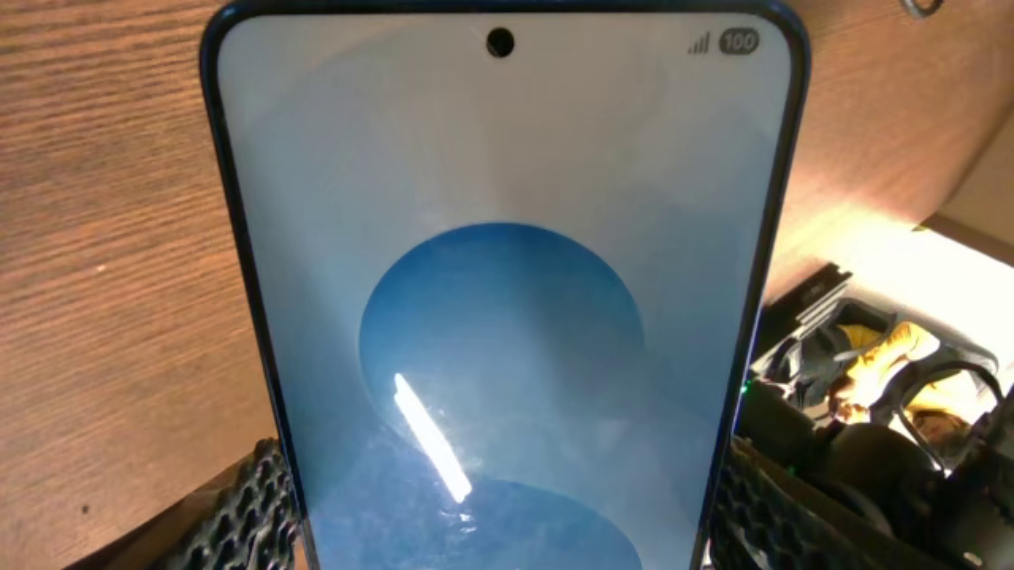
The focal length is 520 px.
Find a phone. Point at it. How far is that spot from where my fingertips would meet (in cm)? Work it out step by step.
Where the fingertips would meet: pixel (502, 468), depth ≈ 9.5 cm
Phone: pixel (504, 160), depth ≈ 7.0 cm
Ahead = object depth - fingertip depth = 7.0 - 9.5 = -2.5 cm
Right of the fingertips ≈ 0.0 cm
Down from the fingertips ≈ -5.1 cm
Distance = √(ahead² + right² + down²) = √((-2.5)² + 0.0² + (-5.1)²) = 5.7 cm
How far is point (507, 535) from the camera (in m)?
0.094
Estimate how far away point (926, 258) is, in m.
0.705
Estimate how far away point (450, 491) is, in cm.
9.1
